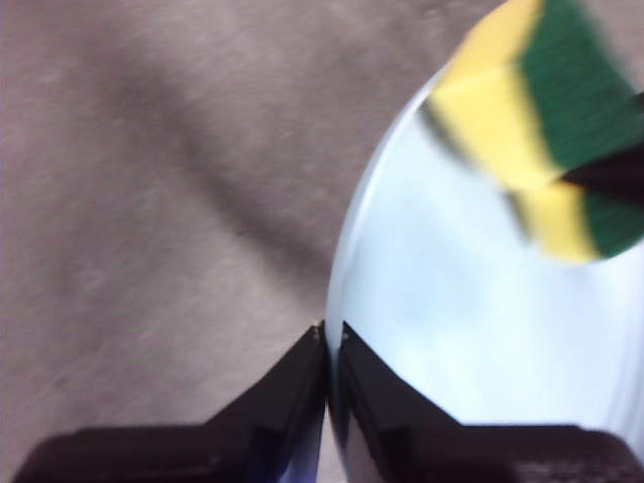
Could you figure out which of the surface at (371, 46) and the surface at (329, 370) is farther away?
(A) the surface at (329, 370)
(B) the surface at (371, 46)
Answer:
(B)
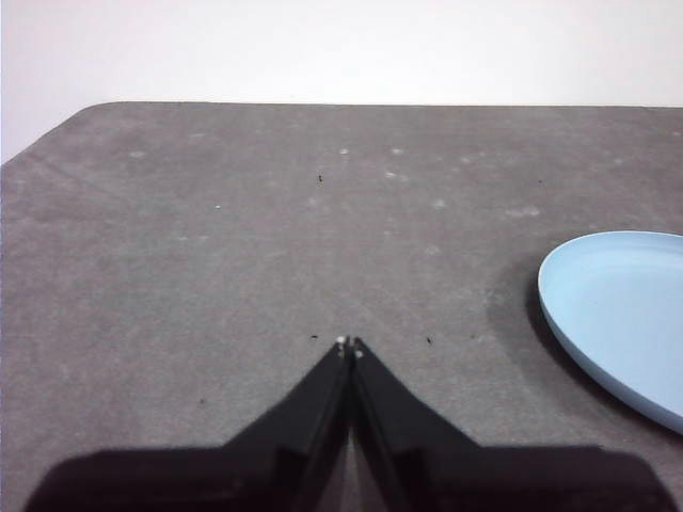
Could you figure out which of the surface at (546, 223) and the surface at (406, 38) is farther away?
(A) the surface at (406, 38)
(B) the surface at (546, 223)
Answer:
(A)
